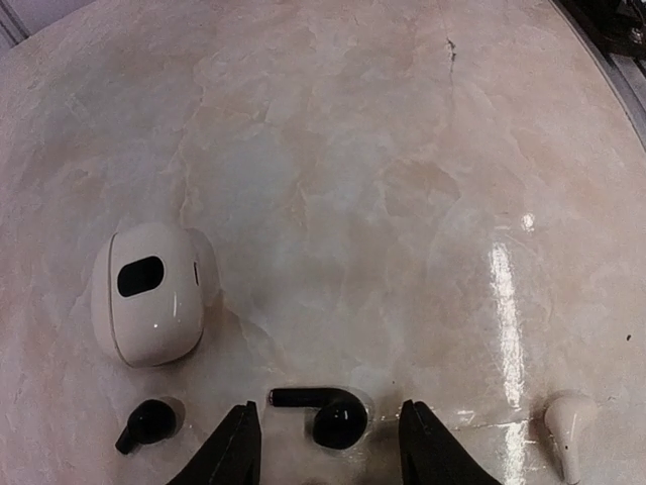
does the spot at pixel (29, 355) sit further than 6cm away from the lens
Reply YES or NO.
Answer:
YES
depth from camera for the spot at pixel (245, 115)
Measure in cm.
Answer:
16.5cm
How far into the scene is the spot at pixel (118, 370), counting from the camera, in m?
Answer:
0.119m
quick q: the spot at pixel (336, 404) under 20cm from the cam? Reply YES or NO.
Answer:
YES
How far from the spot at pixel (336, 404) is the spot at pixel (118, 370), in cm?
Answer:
8.8cm
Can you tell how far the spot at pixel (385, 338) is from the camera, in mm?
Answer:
112mm
